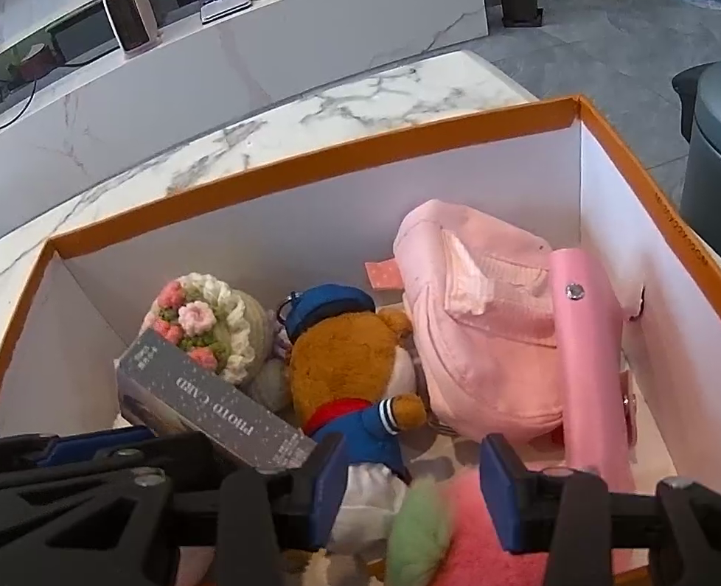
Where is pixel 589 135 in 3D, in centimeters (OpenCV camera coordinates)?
(11.1, -7.9, 24.8)

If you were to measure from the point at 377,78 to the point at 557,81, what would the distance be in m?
0.977

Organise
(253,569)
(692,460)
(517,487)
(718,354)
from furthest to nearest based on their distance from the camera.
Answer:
(692,460)
(718,354)
(517,487)
(253,569)

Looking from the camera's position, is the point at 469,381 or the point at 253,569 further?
the point at 469,381

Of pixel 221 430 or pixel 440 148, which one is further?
pixel 440 148

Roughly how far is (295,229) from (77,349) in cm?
14.4

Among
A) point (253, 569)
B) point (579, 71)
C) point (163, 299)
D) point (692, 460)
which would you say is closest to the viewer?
point (253, 569)

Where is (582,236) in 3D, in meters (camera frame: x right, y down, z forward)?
(0.128, -0.033, 0.303)

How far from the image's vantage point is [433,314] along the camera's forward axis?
0.764ft

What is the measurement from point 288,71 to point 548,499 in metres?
1.626

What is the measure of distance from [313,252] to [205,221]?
6.1 centimetres

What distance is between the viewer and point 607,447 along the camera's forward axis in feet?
0.554

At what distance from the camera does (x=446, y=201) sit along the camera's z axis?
0.936 ft

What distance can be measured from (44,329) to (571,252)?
0.259 meters

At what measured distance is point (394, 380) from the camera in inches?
9.34

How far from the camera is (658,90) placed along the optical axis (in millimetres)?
1234

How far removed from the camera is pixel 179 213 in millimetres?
274

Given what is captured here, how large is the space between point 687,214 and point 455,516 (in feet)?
1.765

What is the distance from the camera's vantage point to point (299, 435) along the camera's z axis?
0.712 feet

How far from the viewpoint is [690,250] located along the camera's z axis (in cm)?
17.0

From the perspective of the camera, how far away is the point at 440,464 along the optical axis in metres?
0.231

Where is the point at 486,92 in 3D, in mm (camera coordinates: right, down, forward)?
(120, -198, 510)

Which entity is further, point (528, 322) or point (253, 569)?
point (528, 322)
